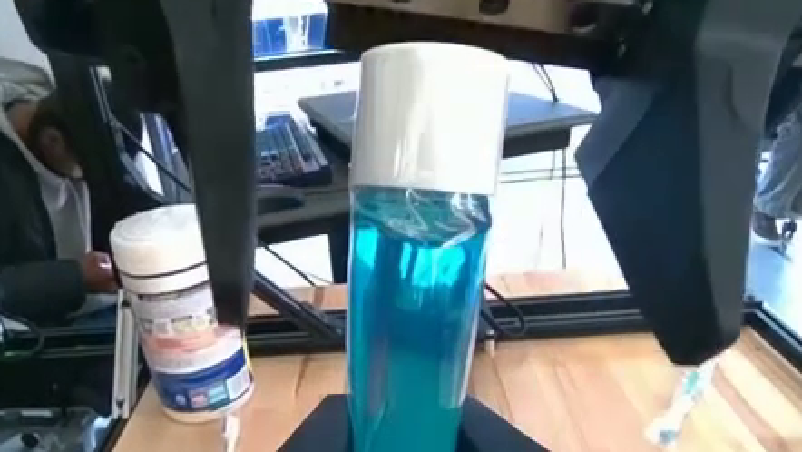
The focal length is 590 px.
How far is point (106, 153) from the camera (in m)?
0.617
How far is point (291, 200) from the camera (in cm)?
102.6
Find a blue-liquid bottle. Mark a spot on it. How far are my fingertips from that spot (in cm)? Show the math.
Where the fingertips would meet: at (403, 413), depth ≈ 10.9 cm
Blue-liquid bottle: at (418, 314), depth ≈ 8.5 cm
Forward = object depth − fingertip depth = 8.5 − 10.9 = -2.4 cm
Right of the fingertips ≈ 0.0 cm
Down from the fingertips ≈ -1.8 cm
Distance = √(forward² + right² + down²) = √((-2.4)² + 0.0² + (-1.8)²) = 3.0 cm
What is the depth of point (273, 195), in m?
1.030
